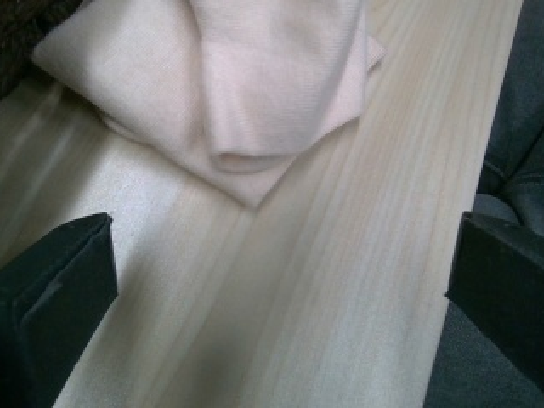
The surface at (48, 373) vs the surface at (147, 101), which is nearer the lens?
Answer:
The surface at (48, 373)
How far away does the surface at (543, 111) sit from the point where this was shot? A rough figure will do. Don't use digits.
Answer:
Thirty centimetres
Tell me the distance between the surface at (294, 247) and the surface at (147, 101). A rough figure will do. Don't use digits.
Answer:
Seven centimetres
